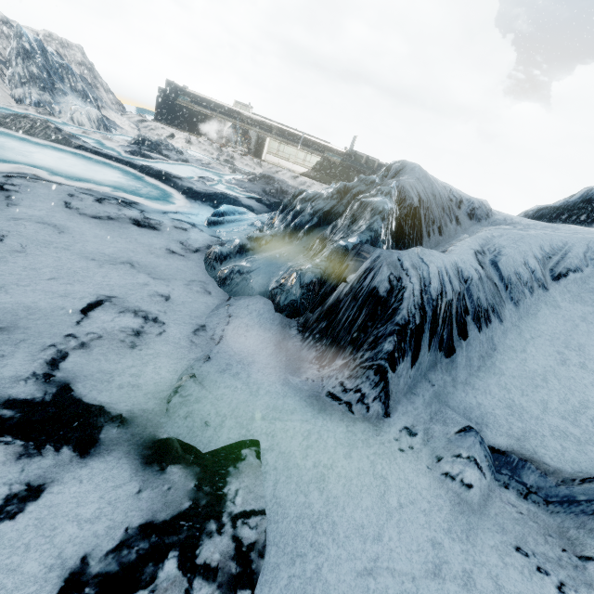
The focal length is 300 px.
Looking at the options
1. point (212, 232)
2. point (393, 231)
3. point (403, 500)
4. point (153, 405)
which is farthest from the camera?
point (212, 232)

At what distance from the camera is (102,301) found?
659 centimetres

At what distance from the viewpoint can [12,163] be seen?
12875mm

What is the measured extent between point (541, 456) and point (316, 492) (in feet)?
9.98

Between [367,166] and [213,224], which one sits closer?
[213,224]

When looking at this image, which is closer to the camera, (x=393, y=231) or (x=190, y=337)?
(x=190, y=337)

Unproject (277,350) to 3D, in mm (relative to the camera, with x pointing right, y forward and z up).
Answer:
(-423, 6602, -1186)

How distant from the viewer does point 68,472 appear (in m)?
3.47

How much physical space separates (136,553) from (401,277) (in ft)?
16.3

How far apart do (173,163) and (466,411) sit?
26.0 m

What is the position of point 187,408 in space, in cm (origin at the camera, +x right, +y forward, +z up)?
(-178, 480, -181)

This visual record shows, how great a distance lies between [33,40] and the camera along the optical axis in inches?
979

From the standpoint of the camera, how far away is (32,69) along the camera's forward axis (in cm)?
2370

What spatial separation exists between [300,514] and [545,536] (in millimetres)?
2748

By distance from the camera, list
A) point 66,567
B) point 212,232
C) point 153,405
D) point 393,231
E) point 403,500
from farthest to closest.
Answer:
point 212,232
point 393,231
point 153,405
point 403,500
point 66,567

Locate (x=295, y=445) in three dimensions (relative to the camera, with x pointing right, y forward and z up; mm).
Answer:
(-20, 4242, -2128)

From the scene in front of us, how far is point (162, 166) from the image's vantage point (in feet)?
74.1

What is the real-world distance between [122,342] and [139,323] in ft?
2.21

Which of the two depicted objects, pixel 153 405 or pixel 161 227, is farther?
pixel 161 227

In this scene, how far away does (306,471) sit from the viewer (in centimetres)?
394

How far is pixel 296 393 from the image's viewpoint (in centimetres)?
521

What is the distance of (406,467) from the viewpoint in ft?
13.1

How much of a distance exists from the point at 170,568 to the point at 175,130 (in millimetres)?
41523
